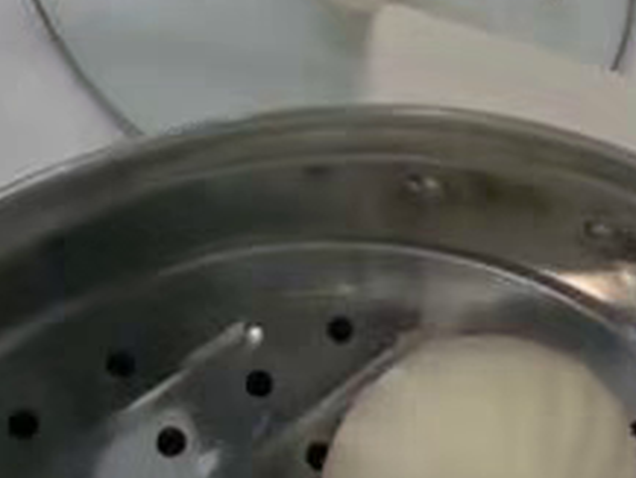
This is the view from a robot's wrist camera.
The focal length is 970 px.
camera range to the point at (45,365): 23 cm
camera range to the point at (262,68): 42 cm
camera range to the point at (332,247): 24 cm
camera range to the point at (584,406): 22 cm
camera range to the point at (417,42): 21 cm
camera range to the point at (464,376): 23 cm
